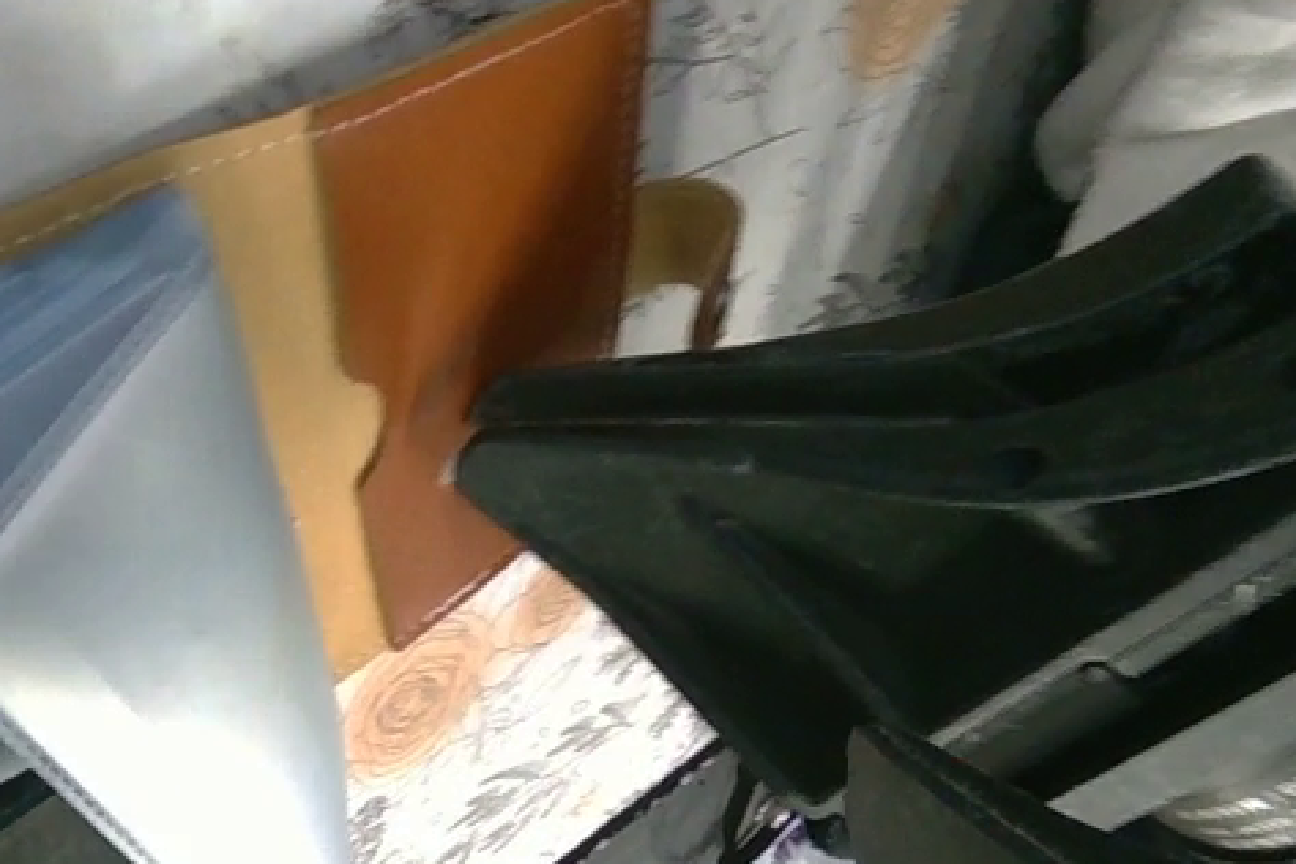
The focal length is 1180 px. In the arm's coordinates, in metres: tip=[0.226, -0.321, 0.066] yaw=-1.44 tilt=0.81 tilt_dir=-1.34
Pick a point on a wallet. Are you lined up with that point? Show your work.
Wallet: pixel (427, 217)
Going straight down, the gripper lands at: (326, 588)
Gap right in the picture: about 0.033 m
Gap up in the picture: about 0.040 m
Picture right, in the arm's axes = (cos(yaw), sin(yaw)) = (cos(-1.44), sin(-1.44)) = (0.130, -0.991)
Picture up, in the arm's axes = (-sin(yaw), cos(yaw)) = (0.991, 0.130)
Move = gap right * picture right + gap up * picture up = 0.033 * (0.130, -0.991) + 0.040 * (0.991, 0.130) = (0.044, -0.028) m
Goal = tip + move = (0.226, -0.321) + (0.044, -0.028) = (0.270, -0.349) m
Distance to move = sqrt(0.044^2 + (-0.028)^2) = 0.052 m
Lined up (within 0.02 m)? 0.052 >= 0.02, so no
